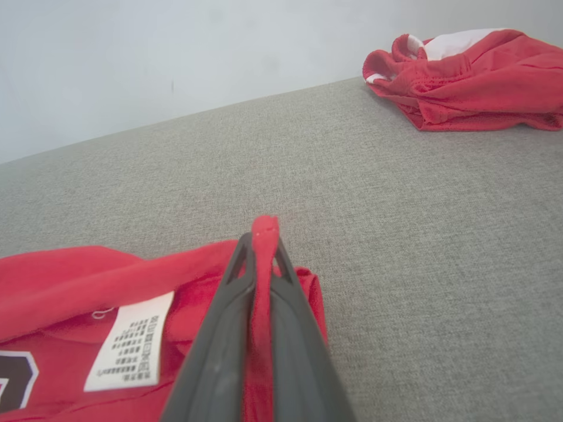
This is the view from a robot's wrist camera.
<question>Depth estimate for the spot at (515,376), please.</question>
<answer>10.4 centimeters</answer>
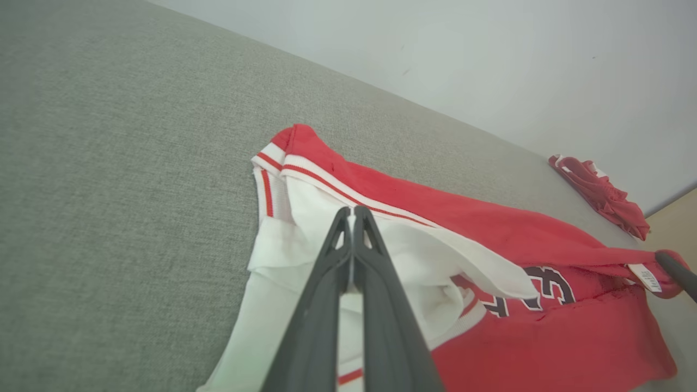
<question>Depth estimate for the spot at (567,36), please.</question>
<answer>54.3 centimeters</answer>
